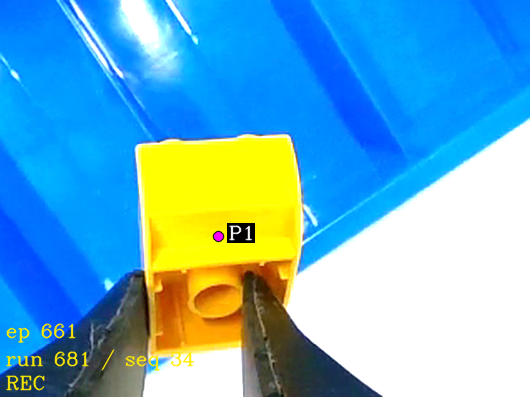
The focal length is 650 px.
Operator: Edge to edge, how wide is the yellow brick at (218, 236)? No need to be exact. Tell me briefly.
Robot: roughly 3 cm
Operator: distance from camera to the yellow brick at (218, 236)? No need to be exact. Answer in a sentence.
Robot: I'd say 13 cm.
